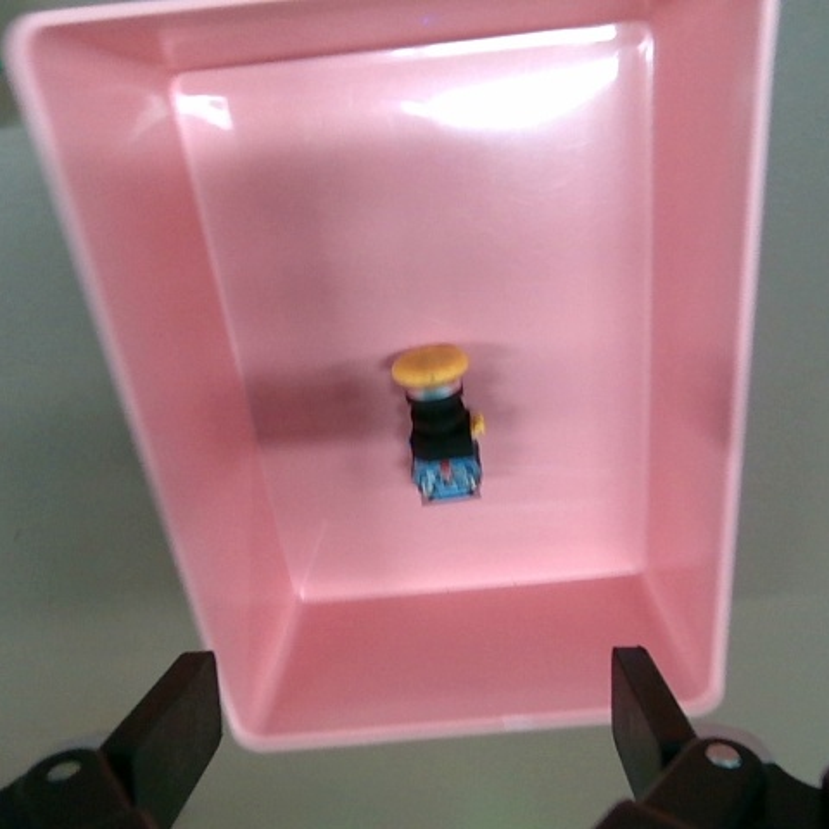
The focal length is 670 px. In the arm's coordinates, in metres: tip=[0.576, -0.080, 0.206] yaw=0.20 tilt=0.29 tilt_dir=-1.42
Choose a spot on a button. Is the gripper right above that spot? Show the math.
Button: at (441, 422)
Going straight down, the gripper lands at: (438, 394)
Gap right in the picture ≈ 0.001 m
Gap up in the picture ≈ -0.015 m
Picture right, in the arm's axes = (cos(yaw), sin(yaw)) = (cos(0.20), sin(0.20)) = (0.980, 0.199)
Picture up, in the arm's axes = (-sin(yaw), cos(yaw)) = (-0.199, 0.980)
Move = gap right · picture right + gap up · picture up = 0.001 · (0.980, 0.199) + (-0.015) · (-0.199, 0.980) = (0.004, -0.015) m
Goal = tip + move = (0.576, -0.080) + (0.004, -0.015) = (0.580, -0.095) m
Distance to move = √(0.004² + (-0.015)²) = 0.016 m
Lined up (within 0.02 m)? 0.016 < 0.02, so yes
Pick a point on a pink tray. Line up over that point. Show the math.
Pink tray: at (717, 346)
Going straight down, the gripper lands at: (438, 394)
Gap right in the picture ≈ 0.113 m
Gap up in the picture ≈ 0.040 m
Picture right, in the arm's axes = (cos(yaw), sin(yaw)) = (cos(0.20), sin(0.20)) = (0.980, 0.199)
Picture up, in the arm's axes = (-sin(yaw), cos(yaw)) = (-0.199, 0.980)
Move = gap right · picture right + gap up · picture up = 0.113 · (0.980, 0.199) + 0.040 · (-0.199, 0.980) = (0.103, 0.062) m
Goal = tip + move = (0.576, -0.080) + (0.103, 0.062) = (0.679, -0.018) m
Distance to move = √(0.103² + 0.062²) = 0.120 m
Lined up before the move (within 0.02 m)? 0.120 ≥ 0.02, so no
